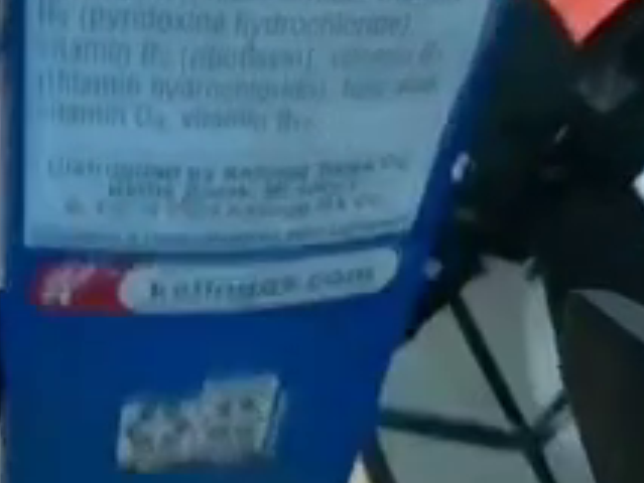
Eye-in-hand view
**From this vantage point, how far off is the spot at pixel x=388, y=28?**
Around 7.9cm.

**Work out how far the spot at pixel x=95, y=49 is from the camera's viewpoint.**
Looks like 7.3cm.

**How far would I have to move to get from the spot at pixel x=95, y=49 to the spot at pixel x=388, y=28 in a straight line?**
~2.4cm

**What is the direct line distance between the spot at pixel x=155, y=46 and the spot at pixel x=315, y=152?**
1.7cm or so.

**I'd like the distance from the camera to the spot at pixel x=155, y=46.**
It's roughly 7.4cm from the lens.

